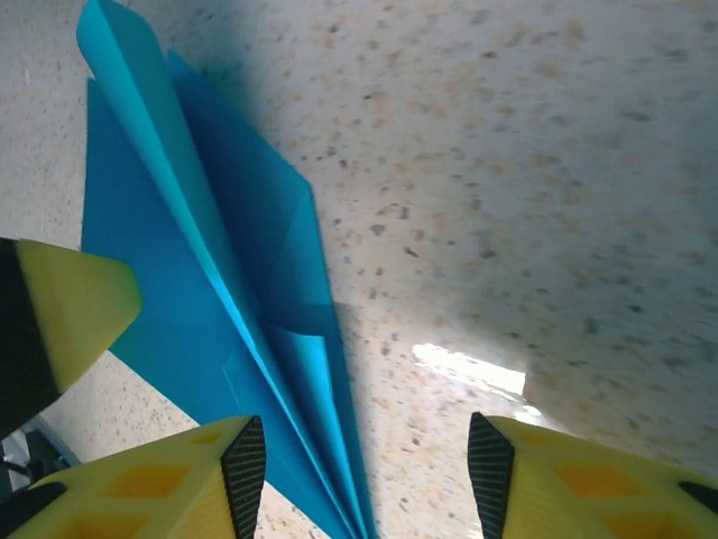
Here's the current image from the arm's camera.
What's the range from the camera to the point at 11,170? Report lengths in inches. No need to be exact. Don't use digits. Thirteen inches
Is the point at 692,28 located more distant from the camera compared to the point at 313,142? (Y/N) N
What's the as-the-crow-flies distance from the point at 220,426 to the point at 664,98? Report lengths in inches. No need to be exact. Don't use digits. Four inches
Compute the depth of the point at 220,426 in camera coordinates. Report lengths in inches. No need to be exact. Don't use digits. Three inches
What's the camera's distance to the point at 698,301? Report lengths in inches. No need to be exact. Don't use digits. Three inches
